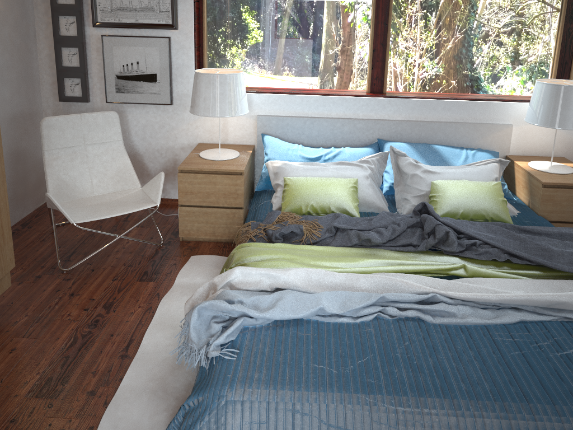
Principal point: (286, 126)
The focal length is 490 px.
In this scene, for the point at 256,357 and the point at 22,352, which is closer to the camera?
the point at 256,357

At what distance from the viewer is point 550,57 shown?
3605mm

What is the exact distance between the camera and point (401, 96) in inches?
142

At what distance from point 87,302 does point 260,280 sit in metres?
1.07

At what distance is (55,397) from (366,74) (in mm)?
2753

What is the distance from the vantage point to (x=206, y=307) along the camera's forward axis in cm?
187

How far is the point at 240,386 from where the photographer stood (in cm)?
159

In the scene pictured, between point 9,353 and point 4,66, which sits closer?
point 9,353

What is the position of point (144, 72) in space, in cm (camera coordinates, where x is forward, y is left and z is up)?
(360, 104, 40)

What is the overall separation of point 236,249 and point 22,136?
203 centimetres

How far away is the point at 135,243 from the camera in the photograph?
10.5 feet

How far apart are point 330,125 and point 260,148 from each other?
22.0 inches

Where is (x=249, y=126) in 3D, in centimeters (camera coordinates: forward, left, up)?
(369, 28, 0)

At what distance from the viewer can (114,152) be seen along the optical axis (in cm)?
337

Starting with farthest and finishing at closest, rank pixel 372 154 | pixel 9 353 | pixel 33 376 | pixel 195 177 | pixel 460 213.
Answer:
pixel 372 154, pixel 195 177, pixel 460 213, pixel 9 353, pixel 33 376

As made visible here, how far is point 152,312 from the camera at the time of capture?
2471 millimetres

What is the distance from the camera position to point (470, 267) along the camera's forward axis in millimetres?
2234

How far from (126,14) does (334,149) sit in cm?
178

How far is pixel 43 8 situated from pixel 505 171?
11.8 feet

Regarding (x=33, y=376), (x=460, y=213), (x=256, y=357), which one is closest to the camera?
(x=256, y=357)

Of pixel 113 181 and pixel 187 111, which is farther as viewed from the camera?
pixel 187 111

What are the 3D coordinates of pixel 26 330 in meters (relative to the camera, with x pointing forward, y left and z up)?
(2.30, 1.23, -0.96)

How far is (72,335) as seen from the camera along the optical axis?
2281mm
